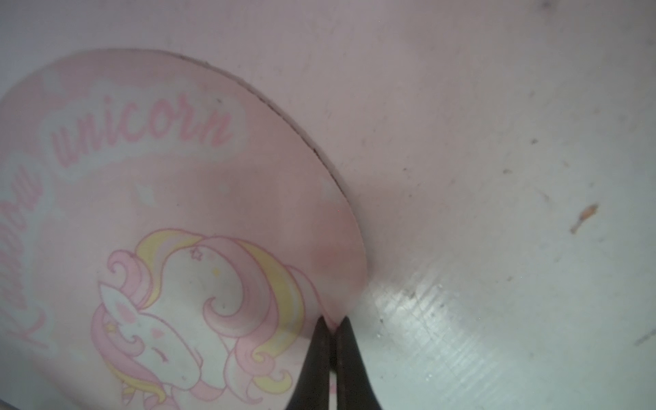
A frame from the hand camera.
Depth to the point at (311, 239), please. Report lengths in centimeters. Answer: 8.5 centimeters.
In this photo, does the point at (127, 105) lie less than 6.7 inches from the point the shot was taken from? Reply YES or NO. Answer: YES.
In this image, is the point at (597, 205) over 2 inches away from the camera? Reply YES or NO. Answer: YES.
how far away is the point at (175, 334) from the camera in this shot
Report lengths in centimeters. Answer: 10.4 centimeters.
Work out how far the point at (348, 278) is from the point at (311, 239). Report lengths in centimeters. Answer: 2.1 centimeters.
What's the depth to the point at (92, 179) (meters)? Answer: 0.087 meters.
